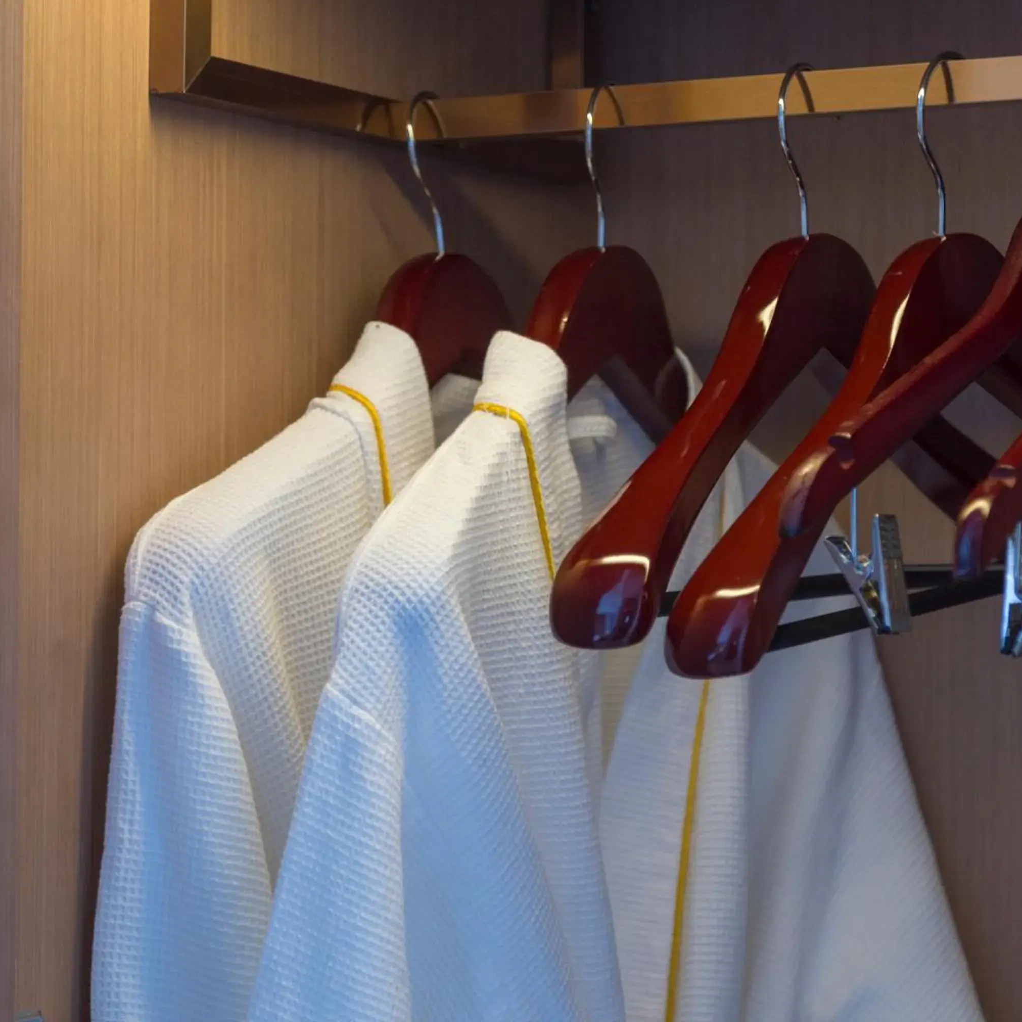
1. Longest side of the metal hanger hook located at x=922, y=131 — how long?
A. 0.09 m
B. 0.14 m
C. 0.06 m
A.
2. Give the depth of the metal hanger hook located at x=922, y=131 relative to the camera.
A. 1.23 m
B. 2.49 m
A.
